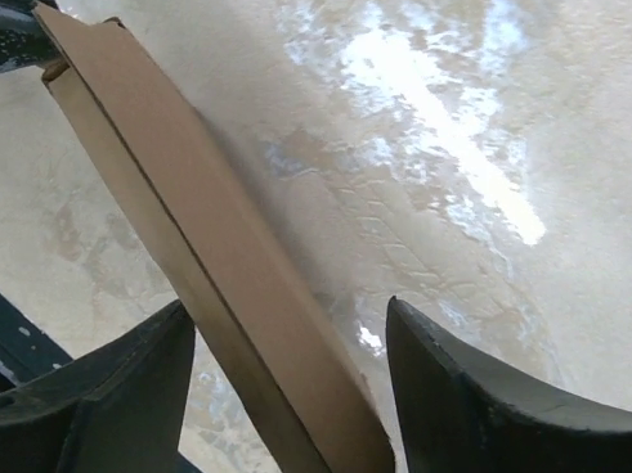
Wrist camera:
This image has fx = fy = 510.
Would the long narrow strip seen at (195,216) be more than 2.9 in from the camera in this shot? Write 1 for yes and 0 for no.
1
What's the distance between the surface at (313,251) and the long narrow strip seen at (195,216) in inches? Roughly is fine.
Around 4 in.
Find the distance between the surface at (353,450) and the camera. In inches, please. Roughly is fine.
It's roughly 4 in from the lens.
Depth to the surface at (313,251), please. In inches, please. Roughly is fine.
Somewhere near 9 in.
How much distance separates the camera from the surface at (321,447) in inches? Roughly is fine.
I'd estimate 4 in.
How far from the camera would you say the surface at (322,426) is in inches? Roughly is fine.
The depth is 5 in.
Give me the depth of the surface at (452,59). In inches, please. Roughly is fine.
About 8 in.
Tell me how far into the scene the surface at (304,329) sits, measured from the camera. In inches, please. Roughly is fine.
Around 5 in.
